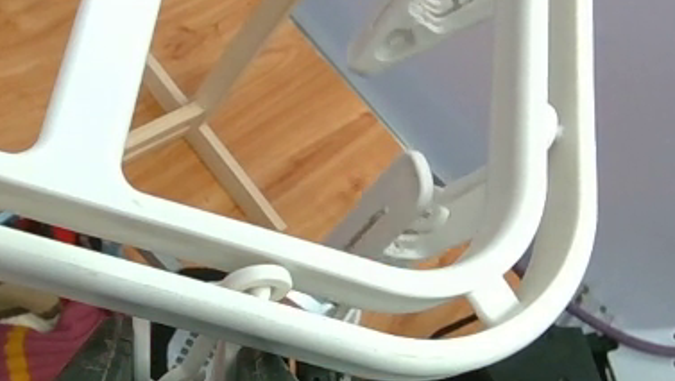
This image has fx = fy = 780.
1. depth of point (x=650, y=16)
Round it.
Approx. 0.78m
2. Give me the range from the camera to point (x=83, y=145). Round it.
Approx. 0.11m
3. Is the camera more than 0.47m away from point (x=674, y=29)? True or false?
True
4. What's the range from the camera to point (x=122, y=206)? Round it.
Approx. 0.11m
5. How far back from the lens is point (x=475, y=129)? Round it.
Approx. 0.92m
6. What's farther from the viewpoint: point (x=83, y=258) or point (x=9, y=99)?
Point (x=9, y=99)
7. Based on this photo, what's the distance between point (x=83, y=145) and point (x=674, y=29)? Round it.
Approx. 0.76m
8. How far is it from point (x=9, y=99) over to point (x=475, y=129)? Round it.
Approx. 0.52m
